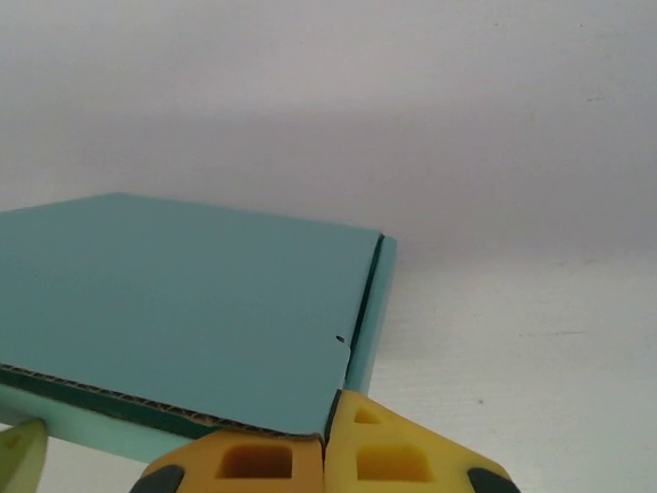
From where this photo was taken, how far away is point (x=358, y=235) in centimetres? Reply in plain English. 21.7 centimetres or so.
Does point (x=438, y=60) fall at a range of less than 11 centimetres from the camera? (Y/N) N
If you stretched a string from point (x=216, y=202) straight to point (x=501, y=31), how long would it be in centimetres? Reply in plain English. My estimate is 17.4 centimetres.
Q: distance between point (x=358, y=235) and point (x=612, y=410) in centimetres? Reply in plain English. Somewhere around 14.0 centimetres.
How much distance separates the camera from point (x=612, y=410) in centimetres? Reply in plain English. About 19.8 centimetres.
the camera and point (x=501, y=31) less than 50 centimetres apart? (Y/N) Y
Tell me if point (x=656, y=10) is beyond 30 centimetres from the camera. (Y/N) N
